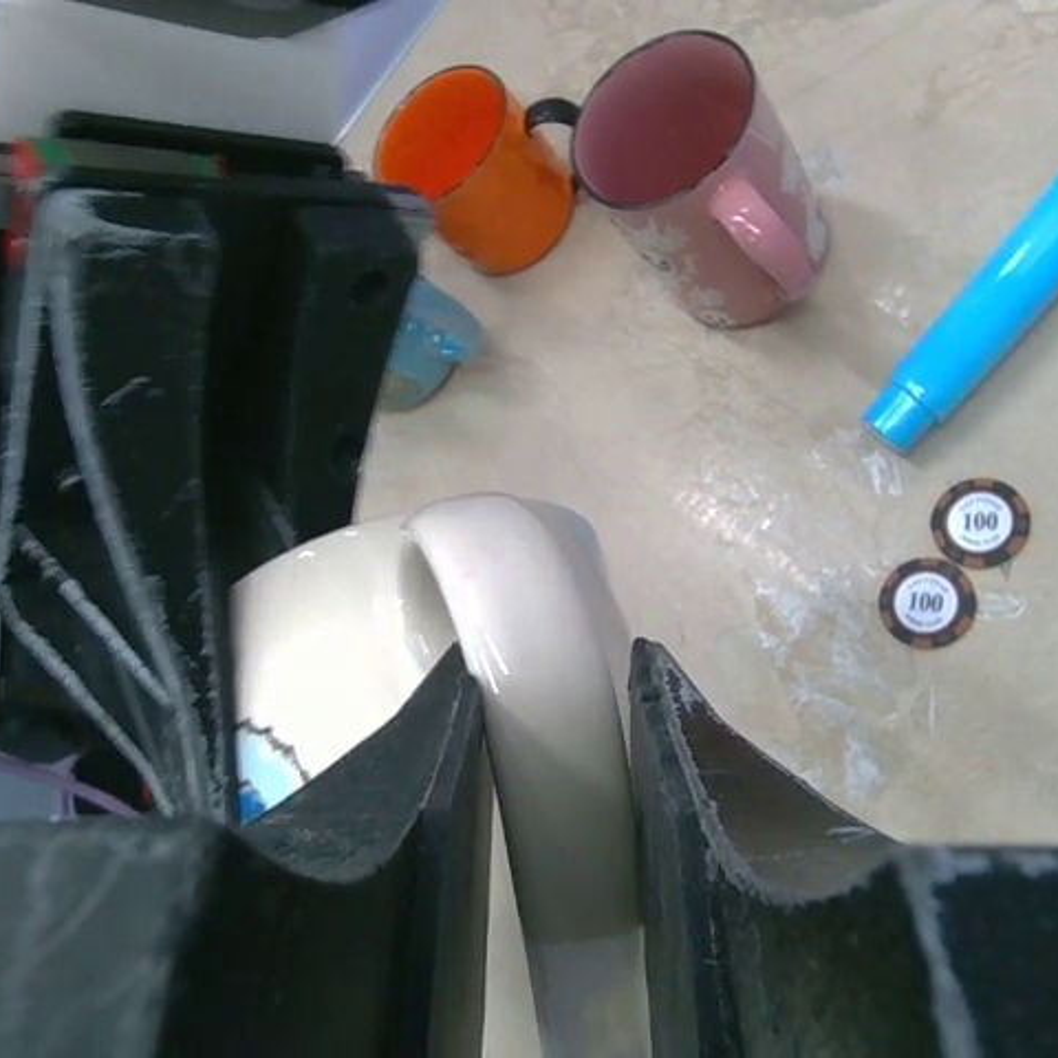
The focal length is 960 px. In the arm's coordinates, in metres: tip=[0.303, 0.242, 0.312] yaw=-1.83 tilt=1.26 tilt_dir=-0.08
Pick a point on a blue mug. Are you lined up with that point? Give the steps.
Blue mug: pixel (437, 336)
Where the gripper would land, going straight down: (924, 856)
Offset right in the image ≈ -0.218 m
Offset up in the image ≈ 0.287 m
Image right, in the arm's axes = (cos(yaw), sin(yaw)) = (cos(-1.83), sin(-1.83)) = (-0.256, -0.967)
Image up, in the arm's axes = (-sin(yaw), cos(yaw)) = (0.967, -0.256)
Move = offset right × image right + offset up × image up = -0.218 × (-0.256, -0.967) + 0.287 × (0.967, -0.256) = (0.333, 0.137) m
Target = tip + move = (0.303, 0.242) + (0.333, 0.137) = (0.636, 0.379) m
Length of the move = √(0.333² + 0.137²) = 0.360 m
Lined up (within 0.02 m)? 0.360 ≥ 0.02, so no
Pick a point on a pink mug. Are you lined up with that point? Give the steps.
Pink mug: pixel (684, 155)
Where the gripper would land, going straight down: (924, 856)
Offset right in the image ≈ -0.034 m
Offset up in the image ≈ 0.267 m
Image right, in the arm's axes = (cos(yaw), sin(yaw)) = (cos(-1.83), sin(-1.83)) = (-0.256, -0.967)
Image up, in the arm's axes = (-sin(yaw), cos(yaw)) = (0.967, -0.256)
Move = offset right × image right + offset up × image up = -0.034 × (-0.256, -0.967) + 0.267 × (0.967, -0.256) = (0.267, -0.035) m
Target = tip + move = (0.303, 0.242) + (0.267, -0.035) = (0.570, 0.207) m
Length of the move = √(0.267² + (-0.035)²) = 0.269 m
Lined up (within 0.02 m)? 0.269 ≥ 0.02, so no
